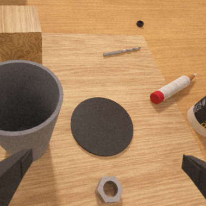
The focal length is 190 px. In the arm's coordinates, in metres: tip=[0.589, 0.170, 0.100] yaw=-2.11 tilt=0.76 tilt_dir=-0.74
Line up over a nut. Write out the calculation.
Nut: pixel (115, 187)
Going straight down, the gripper lands at: (77, 189)
Offset right in the image ≈ 0.043 m
Offset up in the image ≈ 0.004 m
Image right, in the arm's axes = (cos(yaw), sin(yaw)) = (cos(-2.11), sin(-2.11)) = (-0.513, -0.858)
Image up, in the arm's axes = (-sin(yaw), cos(yaw)) = (0.858, -0.513)
Move = offset right * image right + offset up * image up = 0.043 * (-0.513, -0.858) + 0.004 * (0.858, -0.513) = (-0.019, -0.039) m
Target = tip + move = (0.589, 0.170) + (-0.019, -0.039) = (0.570, 0.131) m
Distance to move = sqrt((-0.019)^2 + (-0.039)^2) = 0.043 m
Lined up to begin with (within 0.02 m)? 0.043 >= 0.02, so no
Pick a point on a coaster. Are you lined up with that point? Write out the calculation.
Coaster: pixel (101, 126)
Going straight down, the gripper lands at: (77, 189)
Offset right in the image ≈ 0.029 m
Offset up in the image ≈ 0.079 m
Image right, in the arm's axes = (cos(yaw), sin(yaw)) = (cos(-2.11), sin(-2.11)) = (-0.513, -0.858)
Image up, in the arm's axes = (-sin(yaw), cos(yaw)) = (0.858, -0.513)
Move = offset right * image right + offset up * image up = 0.029 * (-0.513, -0.858) + 0.079 * (0.858, -0.513) = (0.053, -0.065) m
Target = tip + move = (0.589, 0.170) + (0.053, -0.065) = (0.642, 0.105) m
Distance to move = sqrt(0.053^2 + (-0.065)^2) = 0.084 m
Lined up (within 0.02 m)? 0.084 >= 0.02, so no
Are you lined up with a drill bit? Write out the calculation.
Drill bit: pixel (120, 51)
Going straight down, the gripper lands at: (77, 189)
Offset right in the image ≈ 0.063 m
Offset up in the image ≈ 0.230 m
Image right, in the arm's axes = (cos(yaw), sin(yaw)) = (cos(-2.11), sin(-2.11)) = (-0.513, -0.858)
Image up, in the arm's axes = (-sin(yaw), cos(yaw)) = (0.858, -0.513)
Move = offset right * image right + offset up * image up = 0.063 * (-0.513, -0.858) + 0.230 * (0.858, -0.513) = (0.165, -0.172) m
Target = tip + move = (0.589, 0.170) + (0.165, -0.172) = (0.754, -0.002) m
Distance to move = sqrt(0.165^2 + (-0.172)^2) = 0.238 m
Lined up (within 0.02 m)? 0.238 >= 0.02, so no
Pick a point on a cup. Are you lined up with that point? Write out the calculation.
Cup: pixel (17, 105)
Going straight down, the gripper lands at: (77, 189)
Offset right in the image ≈ -0.075 m
Offset up in the image ≈ 0.071 m
Image right, in the arm's axes = (cos(yaw), sin(yaw)) = (cos(-2.11), sin(-2.11)) = (-0.513, -0.858)
Image up, in the arm's axes = (-sin(yaw), cos(yaw)) = (0.858, -0.513)
Move = offset right * image right + offset up * image up = -0.075 * (-0.513, -0.858) + 0.071 * (0.858, -0.513) = (0.099, 0.028) m
Target = tip + move = (0.589, 0.170) + (0.099, 0.028) = (0.688, 0.198) m
Distance to move = sqrt(0.099^2 + 0.028^2) = 0.103 m
Lined up (within 0.02 m)? 0.103 >= 0.02, so no
